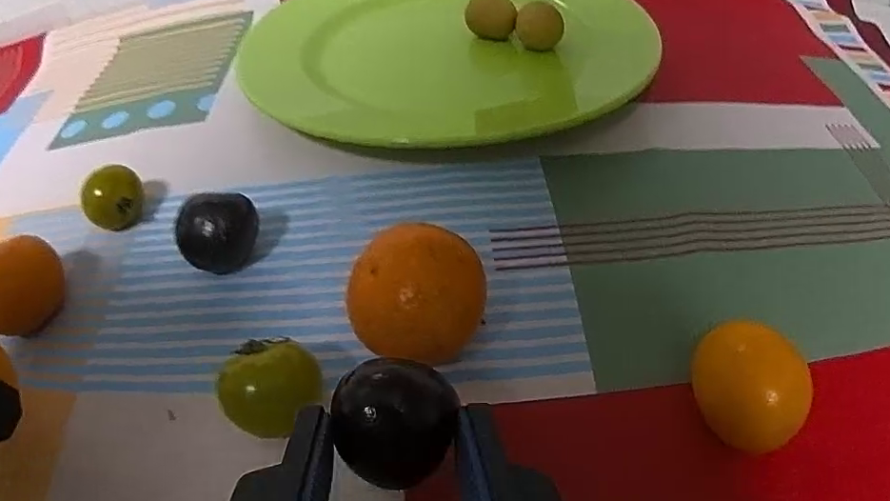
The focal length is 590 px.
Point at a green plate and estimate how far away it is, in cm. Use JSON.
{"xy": [371, 57], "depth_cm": 29.4}
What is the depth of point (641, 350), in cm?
16.4
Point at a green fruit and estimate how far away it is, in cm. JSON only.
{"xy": [270, 380], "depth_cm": 14.6}
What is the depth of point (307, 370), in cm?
15.0
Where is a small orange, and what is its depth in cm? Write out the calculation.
Pixel: (419, 281)
Edge pixels: (349, 279), (485, 304)
Size in pixels = √((485 - 349)² + (304 - 279)²) = 138 px
Real size ≈ 3.7 cm
Distance = focal length · real size / size in pixels = 590 · 3.7 / 138 = 15.8 cm
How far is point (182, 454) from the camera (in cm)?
15.8
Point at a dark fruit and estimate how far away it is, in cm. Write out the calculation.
Pixel: (392, 410)
Edge pixels: (362, 477), (419, 364)
Size in pixels = √((419 - 362)² + (477 - 364)²) = 127 px
Real size ≈ 2.7 cm
Distance = focal length · real size / size in pixels = 590 · 2.7 / 127 = 12.5 cm
